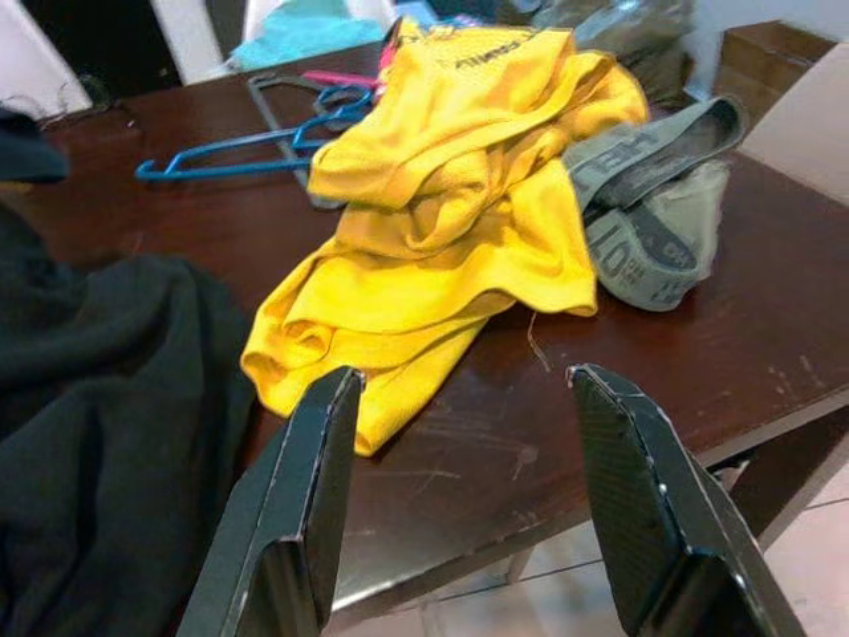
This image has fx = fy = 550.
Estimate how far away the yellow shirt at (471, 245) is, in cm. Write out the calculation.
Physical size ≈ 18.8 cm
Opposite edges: (310, 187), (593, 290)
Size in pixels = sqrt((593 - 310)^2 + (290 - 187)^2) = 301 px
Depth = focal length * physical size / size in pixels = 550 * 18.8 / 301 = 34.4 cm
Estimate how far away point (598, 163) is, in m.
0.360
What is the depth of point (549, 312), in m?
0.338
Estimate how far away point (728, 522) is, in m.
0.067
